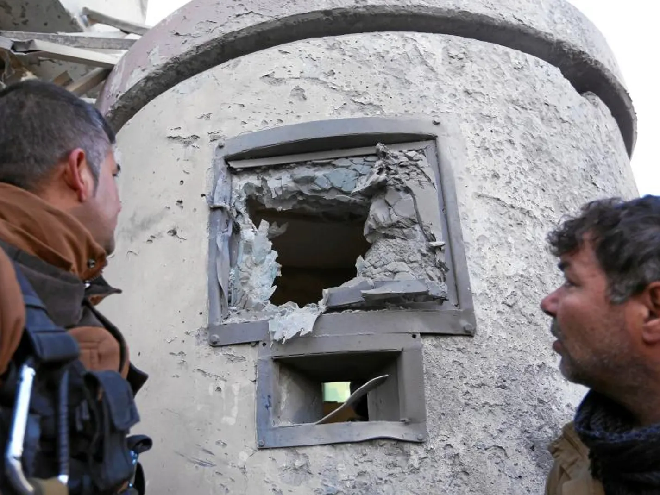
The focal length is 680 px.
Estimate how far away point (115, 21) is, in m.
3.768
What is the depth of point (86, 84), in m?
3.385
